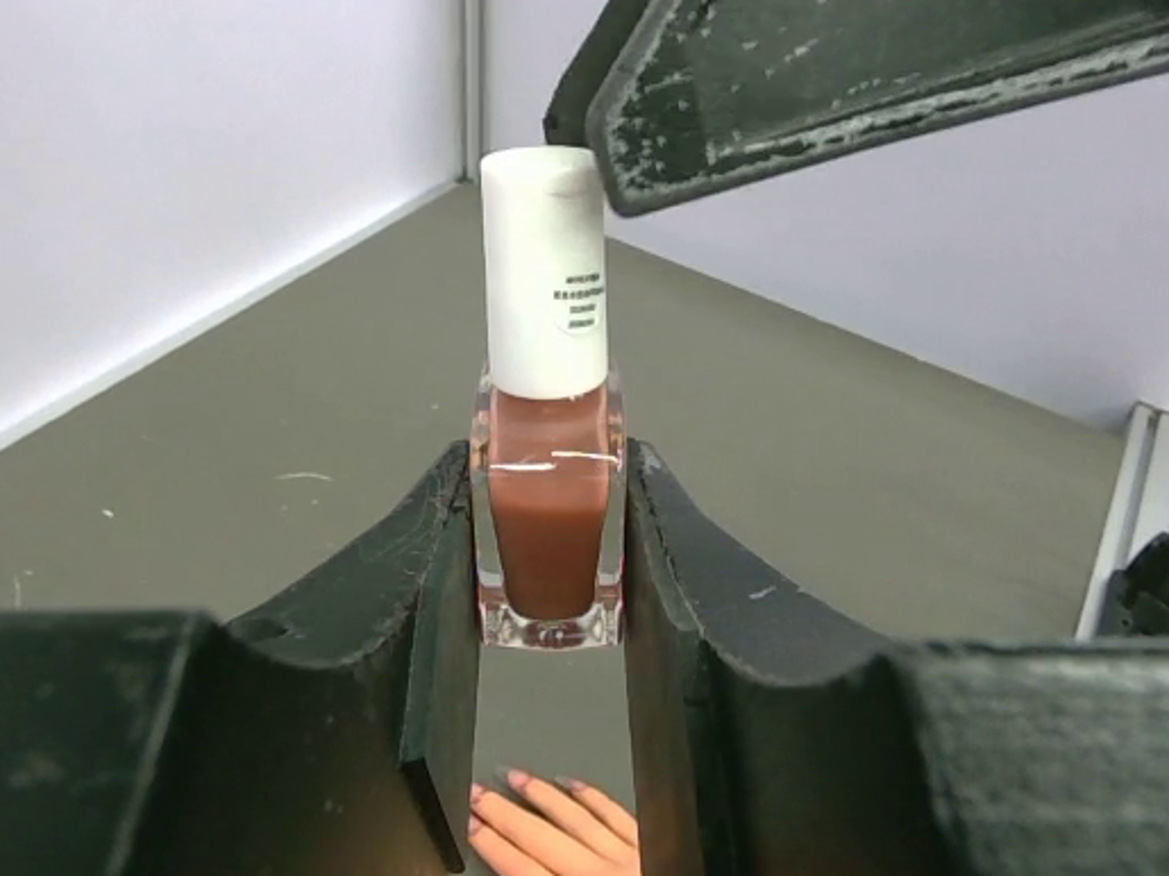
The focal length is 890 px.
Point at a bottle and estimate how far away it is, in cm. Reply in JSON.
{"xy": [548, 436], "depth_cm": 11.2}
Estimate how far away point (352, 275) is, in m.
0.875
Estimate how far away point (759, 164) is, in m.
0.095
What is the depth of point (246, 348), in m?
0.779
